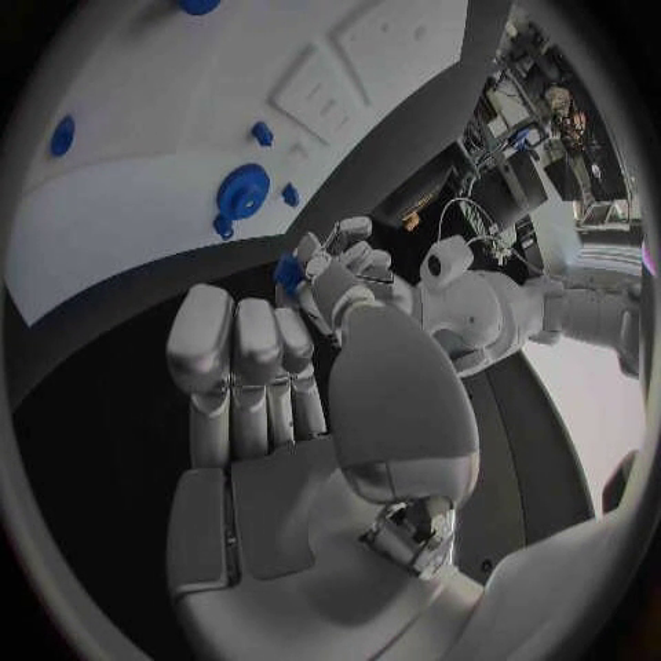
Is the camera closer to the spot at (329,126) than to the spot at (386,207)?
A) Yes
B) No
A)
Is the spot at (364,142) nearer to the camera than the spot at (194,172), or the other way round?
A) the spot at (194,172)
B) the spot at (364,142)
A)
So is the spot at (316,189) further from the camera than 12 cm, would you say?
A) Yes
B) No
A)
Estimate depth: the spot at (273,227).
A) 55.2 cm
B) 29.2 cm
B)
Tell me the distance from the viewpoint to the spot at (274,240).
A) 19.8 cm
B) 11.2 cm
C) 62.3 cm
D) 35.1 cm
D)
